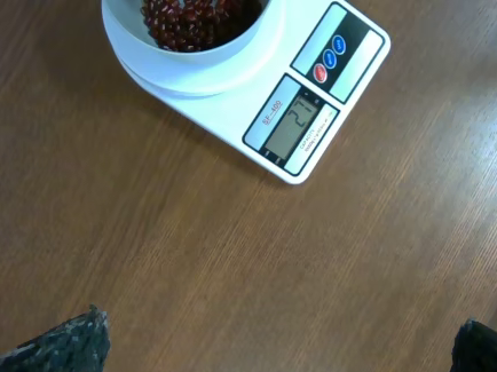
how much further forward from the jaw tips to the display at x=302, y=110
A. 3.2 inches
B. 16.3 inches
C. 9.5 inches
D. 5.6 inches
C

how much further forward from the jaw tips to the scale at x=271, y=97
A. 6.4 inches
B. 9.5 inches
B

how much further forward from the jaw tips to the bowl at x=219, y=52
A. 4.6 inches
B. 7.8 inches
B

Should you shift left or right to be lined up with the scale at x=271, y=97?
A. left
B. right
A

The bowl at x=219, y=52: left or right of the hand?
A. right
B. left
B

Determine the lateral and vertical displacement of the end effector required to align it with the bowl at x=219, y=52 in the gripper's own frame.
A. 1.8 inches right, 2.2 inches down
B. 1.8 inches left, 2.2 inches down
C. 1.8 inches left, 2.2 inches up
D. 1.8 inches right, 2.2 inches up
C

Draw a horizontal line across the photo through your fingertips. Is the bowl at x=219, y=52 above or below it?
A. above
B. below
A

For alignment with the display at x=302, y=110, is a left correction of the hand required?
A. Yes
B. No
B

